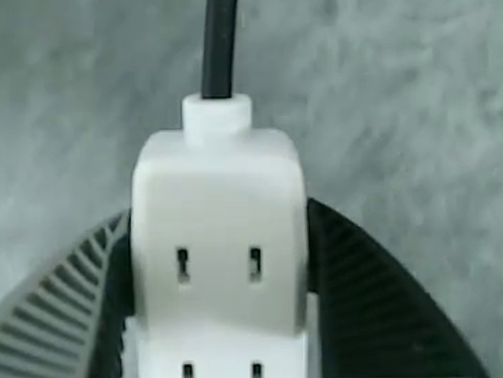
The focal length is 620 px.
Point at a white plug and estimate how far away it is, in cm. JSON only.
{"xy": [218, 202], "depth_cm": 10.7}
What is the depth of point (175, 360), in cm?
11.3
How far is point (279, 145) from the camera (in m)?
0.11
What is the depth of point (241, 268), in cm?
10.9
